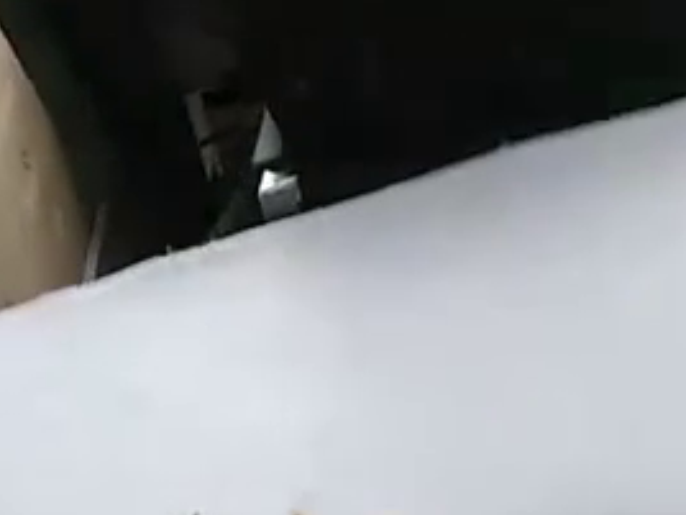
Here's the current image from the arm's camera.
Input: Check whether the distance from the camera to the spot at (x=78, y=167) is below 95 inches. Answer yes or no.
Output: yes
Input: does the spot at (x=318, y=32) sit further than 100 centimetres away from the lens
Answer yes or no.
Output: no
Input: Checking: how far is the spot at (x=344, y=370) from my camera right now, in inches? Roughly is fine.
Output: 17 inches
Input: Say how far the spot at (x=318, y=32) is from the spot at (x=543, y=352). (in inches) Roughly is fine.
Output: 12 inches
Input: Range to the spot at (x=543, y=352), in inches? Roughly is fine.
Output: 16 inches
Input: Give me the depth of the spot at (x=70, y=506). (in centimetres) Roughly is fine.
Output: 41 centimetres
